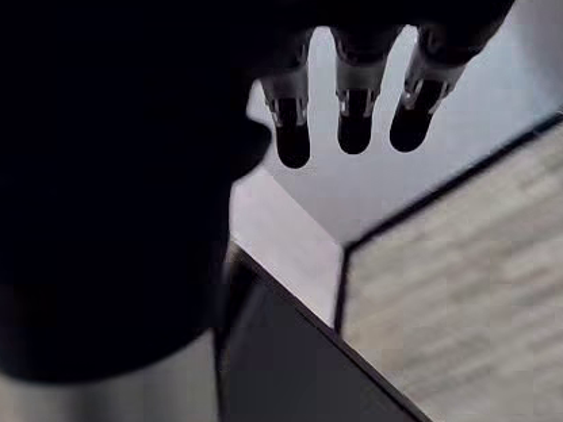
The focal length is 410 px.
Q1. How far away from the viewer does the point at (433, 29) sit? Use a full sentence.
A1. Seen from the camera, the point at (433, 29) lies at a depth of 0.109 m.

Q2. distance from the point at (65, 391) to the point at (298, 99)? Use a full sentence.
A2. The direct distance between the point at (65, 391) and the point at (298, 99) works out to 0.112 m.

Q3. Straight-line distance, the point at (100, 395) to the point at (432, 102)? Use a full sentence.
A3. Measured in 3D, the distance from the point at (100, 395) to the point at (432, 102) is 0.145 m.

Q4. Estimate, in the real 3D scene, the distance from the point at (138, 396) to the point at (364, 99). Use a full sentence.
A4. Going straight from the point at (138, 396) to the point at (364, 99) covers 0.136 m.

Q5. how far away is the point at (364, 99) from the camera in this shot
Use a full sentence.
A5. Measured from the camera, the point at (364, 99) is 0.166 m away.

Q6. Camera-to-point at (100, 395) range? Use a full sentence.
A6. From the viewpoint of this photo, the point at (100, 395) is 0.070 m away.

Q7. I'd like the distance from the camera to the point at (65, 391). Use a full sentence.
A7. The estimated depth of the point at (65, 391) from the camera is 0.069 m.

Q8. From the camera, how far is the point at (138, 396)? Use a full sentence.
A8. From where the picture was taken, the point at (138, 396) is about 0.072 m away.

